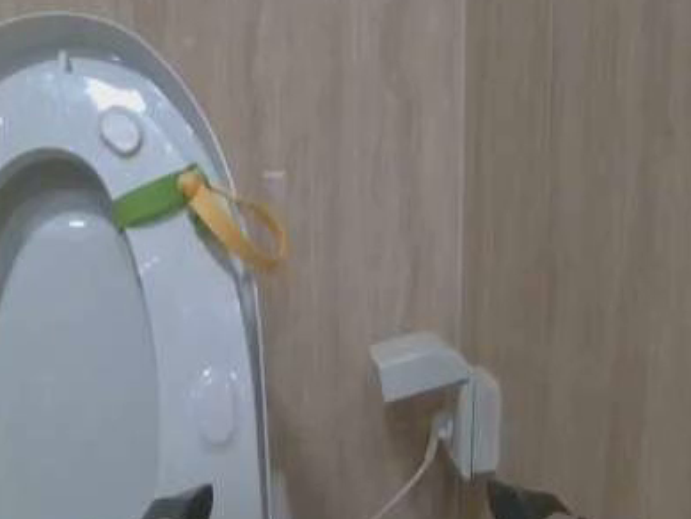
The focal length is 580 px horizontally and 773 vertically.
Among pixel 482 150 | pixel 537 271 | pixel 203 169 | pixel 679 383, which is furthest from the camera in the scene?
pixel 482 150

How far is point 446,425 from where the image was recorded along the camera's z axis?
0.77m

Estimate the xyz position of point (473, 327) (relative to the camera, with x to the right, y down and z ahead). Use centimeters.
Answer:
(17.9, 7.4, 81.7)

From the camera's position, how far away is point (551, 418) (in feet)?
1.94

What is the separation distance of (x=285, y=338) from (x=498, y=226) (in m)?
0.31

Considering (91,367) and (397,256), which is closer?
(91,367)

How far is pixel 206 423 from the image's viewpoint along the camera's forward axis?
17.94 inches

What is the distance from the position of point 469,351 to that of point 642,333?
37.7 cm

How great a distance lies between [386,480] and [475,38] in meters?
0.49

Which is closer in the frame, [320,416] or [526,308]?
[526,308]

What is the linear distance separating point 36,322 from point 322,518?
46.6 cm

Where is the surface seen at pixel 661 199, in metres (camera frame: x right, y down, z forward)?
(0.233, -0.032, 0.435)

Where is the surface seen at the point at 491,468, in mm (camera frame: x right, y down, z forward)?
(186, 201, 729)

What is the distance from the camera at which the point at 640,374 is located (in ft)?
1.49

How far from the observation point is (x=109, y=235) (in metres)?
0.54

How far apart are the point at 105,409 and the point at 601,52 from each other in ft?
1.66

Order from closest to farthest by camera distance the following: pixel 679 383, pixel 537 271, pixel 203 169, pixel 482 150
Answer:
pixel 679 383 < pixel 203 169 < pixel 537 271 < pixel 482 150

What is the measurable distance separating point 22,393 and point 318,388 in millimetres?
412

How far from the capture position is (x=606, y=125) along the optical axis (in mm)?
509

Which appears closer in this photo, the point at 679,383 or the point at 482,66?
the point at 679,383

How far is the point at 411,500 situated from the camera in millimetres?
841

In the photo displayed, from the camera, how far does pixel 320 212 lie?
32.54 inches

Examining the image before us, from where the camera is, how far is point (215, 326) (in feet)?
1.56
